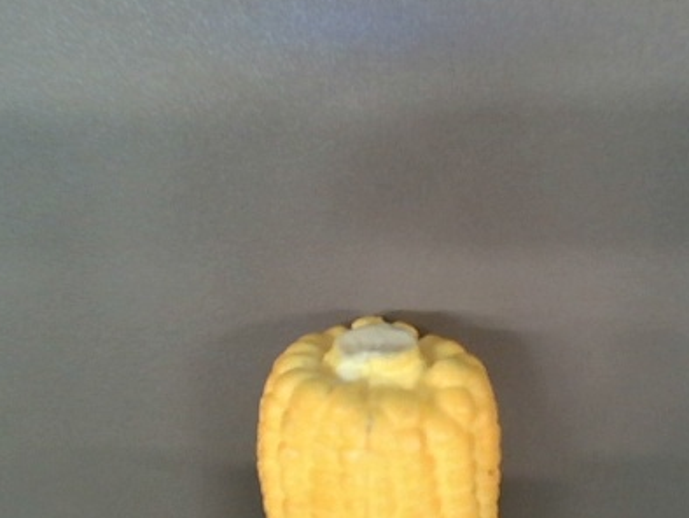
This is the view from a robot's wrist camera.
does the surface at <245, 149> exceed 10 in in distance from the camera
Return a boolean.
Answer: false
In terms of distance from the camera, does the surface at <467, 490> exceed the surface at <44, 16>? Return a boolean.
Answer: false
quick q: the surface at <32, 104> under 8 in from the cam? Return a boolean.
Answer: true
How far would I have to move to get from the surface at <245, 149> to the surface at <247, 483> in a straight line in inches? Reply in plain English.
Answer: My estimate is 3.3 in.
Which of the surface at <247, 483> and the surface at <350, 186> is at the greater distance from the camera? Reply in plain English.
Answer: Farther: the surface at <247, 483>
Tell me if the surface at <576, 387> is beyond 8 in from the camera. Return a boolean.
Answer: false
